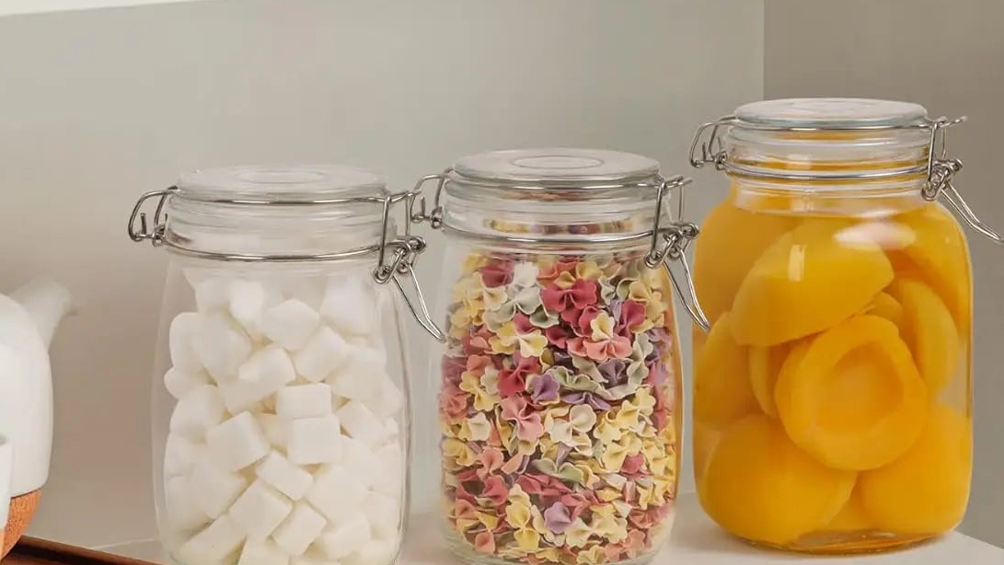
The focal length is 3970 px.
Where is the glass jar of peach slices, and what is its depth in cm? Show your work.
Location: (833, 326)
Endpoints: (829, 98), (837, 549)
Size in pixels = sqrt((837 - 829)**2 + (549 - 98)**2) = 451 px
Real size ~ 19.0 cm
Depth = focal length * real size / size in pixels = 3970 * 19.0 / 451 = 167.3 cm
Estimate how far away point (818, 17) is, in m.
1.835
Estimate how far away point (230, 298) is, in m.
1.604
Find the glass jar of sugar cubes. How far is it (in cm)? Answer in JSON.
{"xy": [282, 375], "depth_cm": 159.4}
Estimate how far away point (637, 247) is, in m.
1.630
